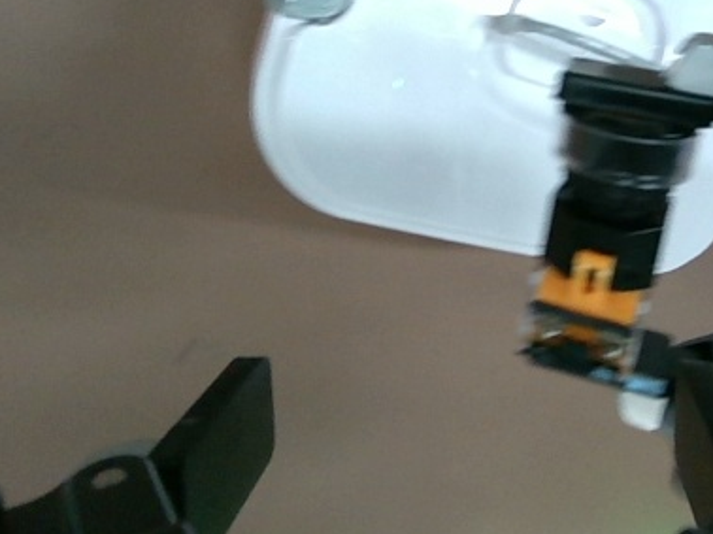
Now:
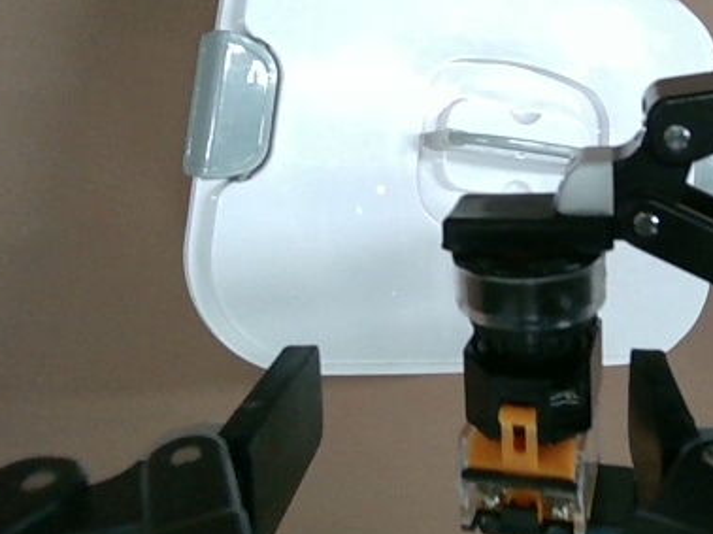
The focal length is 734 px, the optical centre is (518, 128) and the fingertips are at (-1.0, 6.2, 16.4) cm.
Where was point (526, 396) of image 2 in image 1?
[606, 244]
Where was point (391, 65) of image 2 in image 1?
out of view
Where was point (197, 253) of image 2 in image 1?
[269, 85]
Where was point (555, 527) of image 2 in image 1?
[601, 368]
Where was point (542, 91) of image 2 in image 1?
out of view
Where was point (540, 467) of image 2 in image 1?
[603, 310]
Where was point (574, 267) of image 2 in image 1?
[672, 136]
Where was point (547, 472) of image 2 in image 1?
[608, 316]
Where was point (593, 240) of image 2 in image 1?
[694, 116]
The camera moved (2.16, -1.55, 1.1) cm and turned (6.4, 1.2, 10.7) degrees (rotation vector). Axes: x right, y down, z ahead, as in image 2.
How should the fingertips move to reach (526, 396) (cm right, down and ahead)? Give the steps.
Match in image 1: (606, 244)
Lens distortion: small
Without the rotation = (606, 244) rotated by (-6.4, -1.2, -10.7) degrees = (620, 311)
Shift in x = 620 - 526 = 94 px
Pixels from centre = 620 - 518 = 102 px
Depth = (focal length · move right - pixels from centre · move ahead) / shift = (734 · 2.16 - 102 · 1.1) / 94 = (1585.44 - 112.2) / 94 = 1473.24 / 94 = 15.7 cm
Right of the camera = (x - centre x) · depth / focal length = (526 - 518) · 15.7 / 734 = 0.2 cm
Down from the camera = (y - centre y) · depth / focal length = (396 - 128) · 15.7 / 734 = 5.7 cm
From the fingertips = (right, down, depth) - fingertips = (0.2, 5.7, 15.7) - (-1.0, 6.2, 16.4) = (1.2, -0.5, -0.7) cm
Between the fingers? yes
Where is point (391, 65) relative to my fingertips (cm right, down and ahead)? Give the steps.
Match in image 1: out of view, so can't triangulate
Estimated depth ≈ 36.7 cm
Right of the camera = (x - centre x) · depth / focal length = (391 - 518) · 36.7 / 734 = -6.4 cm
Down from the camera = (y - centre y) · depth / focal length = (65 - 128) · 36.7 / 734 = -3.2 cm
From the fingertips = (right, down, depth) - fingertips = (-6.4, -3.2, 36.7) - (-1.0, 6.2, 16.4) = (-5.4, -9.4, 20.3) cm
Between the fingers? no
